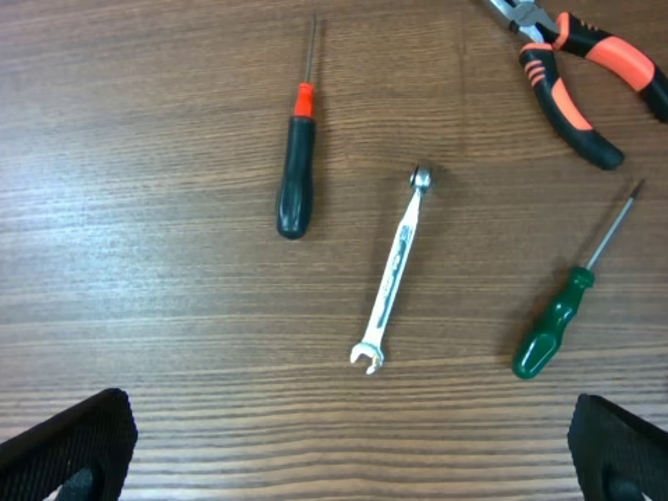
**Question:** Please tell me the depth of the spot at pixel (333, 209) as seen from the camera. A rough figure will do.
**Answer:** Estimated at 292 millimeters.

**Question:** Estimate how far from the lens the spot at pixel (436, 386) is. A rough figure will do.
**Answer:** I'd estimate 276 millimeters.

**Question:** Report the depth value at the spot at pixel (317, 327). A rough figure will do.
**Answer:** Maybe 289 millimeters.

**Question:** For this image, determine the depth of the spot at pixel (539, 439). A rough figure will do.
**Answer:** I'd estimate 266 millimeters.

**Question:** depth of the spot at pixel (585, 219)
A rough figure will do.
**Answer:** Estimated at 270 millimeters.

**Question:** the spot at pixel (544, 155) further than 650 millimeters from cam
Reply YES or NO.
**Answer:** NO

